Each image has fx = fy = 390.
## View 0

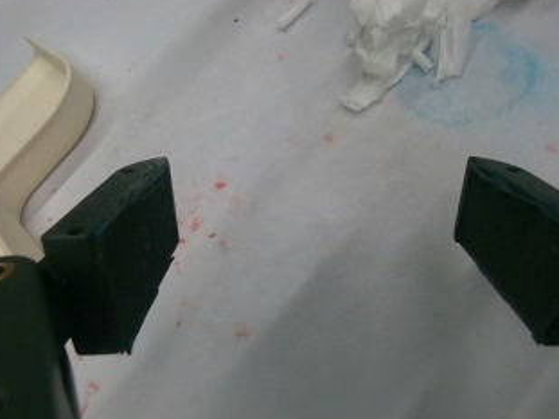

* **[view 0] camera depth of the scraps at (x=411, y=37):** 13.1 cm.
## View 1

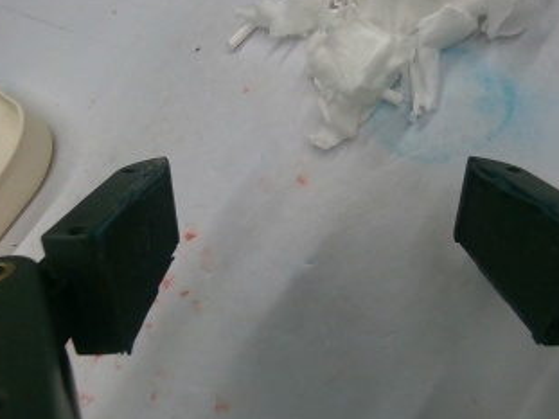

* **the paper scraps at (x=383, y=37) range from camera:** 11.8 cm.
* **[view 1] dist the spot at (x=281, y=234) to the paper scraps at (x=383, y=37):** 7.0 cm.
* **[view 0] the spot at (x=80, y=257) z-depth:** 7.2 cm.
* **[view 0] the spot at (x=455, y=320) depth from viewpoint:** 10.2 cm.
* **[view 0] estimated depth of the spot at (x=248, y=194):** 14.5 cm.
